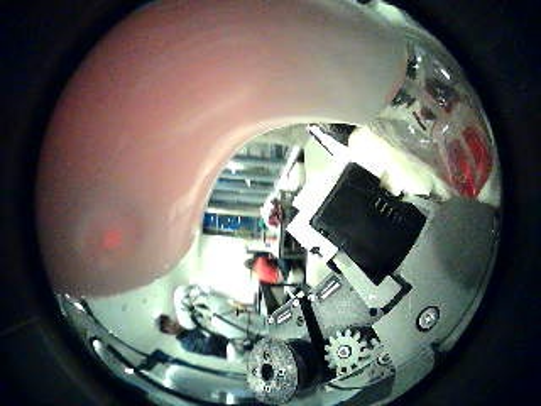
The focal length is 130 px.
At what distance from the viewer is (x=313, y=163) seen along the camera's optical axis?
2.564ft

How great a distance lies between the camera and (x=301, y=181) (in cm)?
215.4

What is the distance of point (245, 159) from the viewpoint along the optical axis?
11.377 ft

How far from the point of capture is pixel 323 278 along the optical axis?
1.632 feet

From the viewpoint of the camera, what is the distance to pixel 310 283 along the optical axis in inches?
23.82

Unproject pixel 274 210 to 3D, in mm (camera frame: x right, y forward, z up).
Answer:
(81, 1855, -154)

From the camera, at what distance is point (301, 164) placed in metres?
2.273

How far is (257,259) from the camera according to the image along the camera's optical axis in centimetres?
220.3

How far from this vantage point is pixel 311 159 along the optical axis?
0.811 metres

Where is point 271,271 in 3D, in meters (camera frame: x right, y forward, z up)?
(0.036, 1.955, -1.186)

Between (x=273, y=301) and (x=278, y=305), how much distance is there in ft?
0.231

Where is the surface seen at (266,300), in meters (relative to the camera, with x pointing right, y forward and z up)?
(-0.023, 0.834, -0.779)

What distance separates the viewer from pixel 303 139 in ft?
5.325
